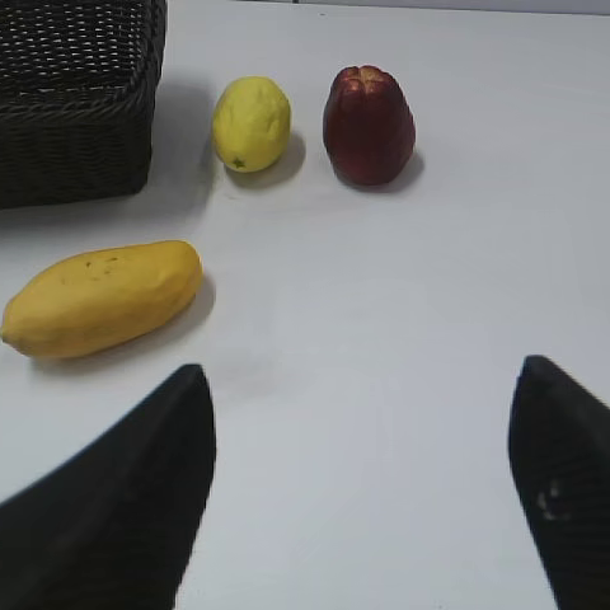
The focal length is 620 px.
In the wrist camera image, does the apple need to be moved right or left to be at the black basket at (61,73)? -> Left
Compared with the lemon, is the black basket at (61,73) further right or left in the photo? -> Left
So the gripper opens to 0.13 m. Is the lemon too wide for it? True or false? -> False
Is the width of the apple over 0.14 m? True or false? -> False
